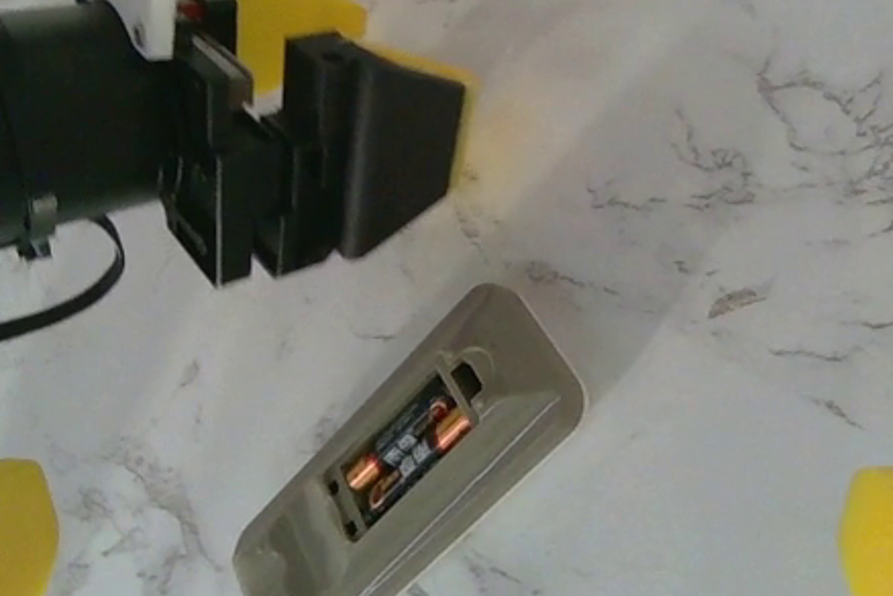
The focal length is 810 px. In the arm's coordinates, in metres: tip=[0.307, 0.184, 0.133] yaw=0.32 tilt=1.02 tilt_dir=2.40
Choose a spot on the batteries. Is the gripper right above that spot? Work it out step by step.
Batteries: at (402, 450)
Where the gripper would land: (780, 525)
Gap right in the picture ~ -0.094 m
Gap up in the picture ~ 0.019 m
Picture right, in the arm's axes = (cos(yaw), sin(yaw)) = (cos(0.32), sin(0.32)) = (0.949, 0.315)
Picture up, in the arm's axes = (-sin(yaw), cos(yaw)) = (-0.315, 0.949)
Move = gap right * picture right + gap up * picture up = -0.094 * (0.949, 0.315) + 0.019 * (-0.315, 0.949) = (-0.095, -0.012) m
New position = tip + move = (0.307, 0.184) + (-0.095, -0.012) = (0.212, 0.172) m
Length of the move = sqrt((-0.095)**2 + (-0.012)**2) = 0.096 m
Lined up (within 0.02 m)? 0.096 >= 0.02, so no
